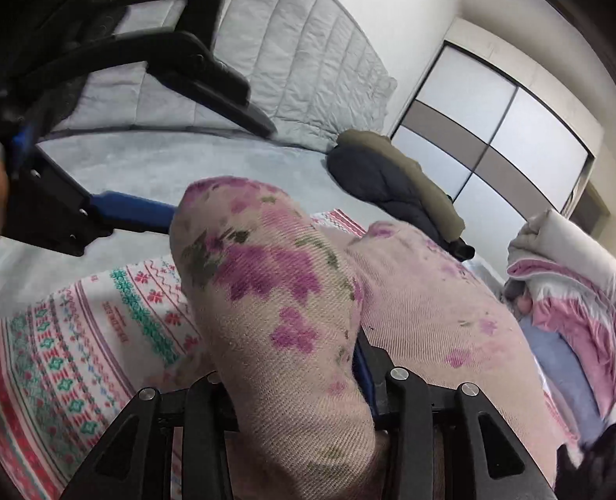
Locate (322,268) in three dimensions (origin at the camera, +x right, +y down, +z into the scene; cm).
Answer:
(0.4, 0.5, 6.8)

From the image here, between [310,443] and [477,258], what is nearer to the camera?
[310,443]

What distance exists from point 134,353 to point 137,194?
23.4 cm

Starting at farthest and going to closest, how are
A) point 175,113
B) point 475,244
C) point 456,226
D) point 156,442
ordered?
point 475,244 > point 456,226 > point 175,113 > point 156,442

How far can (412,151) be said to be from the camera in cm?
184.0

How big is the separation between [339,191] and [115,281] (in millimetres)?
612

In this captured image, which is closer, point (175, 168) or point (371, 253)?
point (371, 253)

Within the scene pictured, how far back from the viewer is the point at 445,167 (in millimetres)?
1726

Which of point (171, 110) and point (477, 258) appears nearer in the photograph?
point (171, 110)

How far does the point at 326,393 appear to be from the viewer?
0.05m

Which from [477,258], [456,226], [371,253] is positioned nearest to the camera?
[371,253]

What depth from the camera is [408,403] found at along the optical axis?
5.4 centimetres

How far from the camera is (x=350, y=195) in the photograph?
0.70 meters

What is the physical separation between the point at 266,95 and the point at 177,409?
0.71 m

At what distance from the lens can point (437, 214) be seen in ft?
2.29

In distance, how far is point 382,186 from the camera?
0.70 metres

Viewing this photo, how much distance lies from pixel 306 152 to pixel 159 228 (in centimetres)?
80.3

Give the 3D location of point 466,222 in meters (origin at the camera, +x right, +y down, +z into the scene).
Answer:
(1.354, -0.263, 1.738)

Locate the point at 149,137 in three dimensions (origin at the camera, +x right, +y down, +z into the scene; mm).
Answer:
(-312, -230, 364)

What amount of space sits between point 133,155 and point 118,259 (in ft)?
0.88

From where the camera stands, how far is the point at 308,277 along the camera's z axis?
6.6 cm

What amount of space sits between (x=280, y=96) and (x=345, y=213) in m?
0.41

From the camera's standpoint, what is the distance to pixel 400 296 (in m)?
0.12
